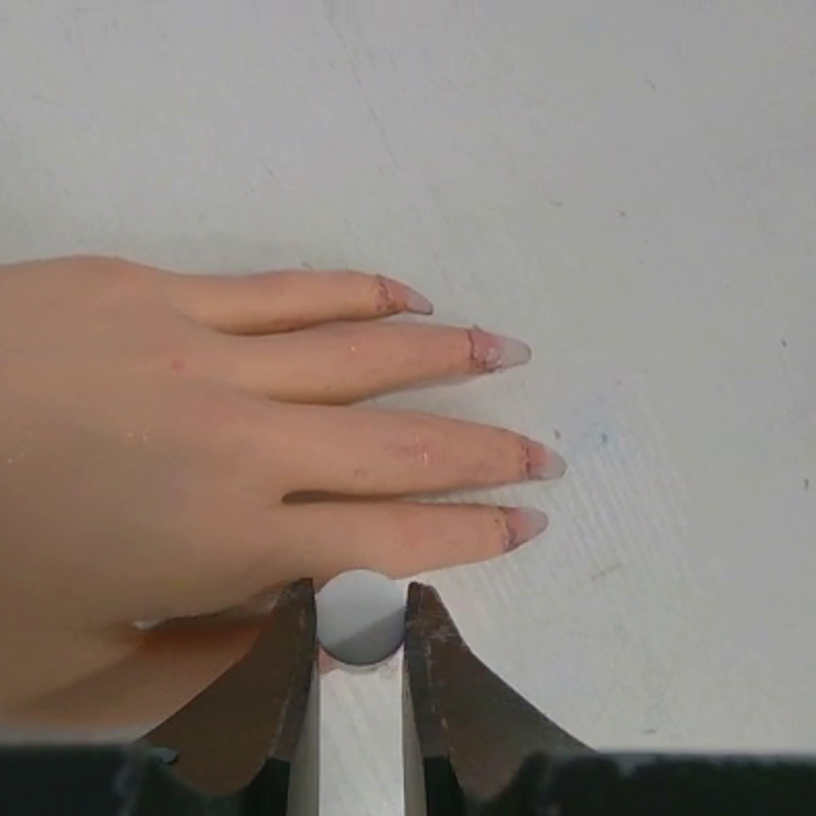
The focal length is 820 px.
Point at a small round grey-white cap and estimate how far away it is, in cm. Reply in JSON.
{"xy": [361, 618], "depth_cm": 12.9}
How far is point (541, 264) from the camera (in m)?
0.226
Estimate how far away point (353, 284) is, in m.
0.181
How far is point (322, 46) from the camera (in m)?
0.211
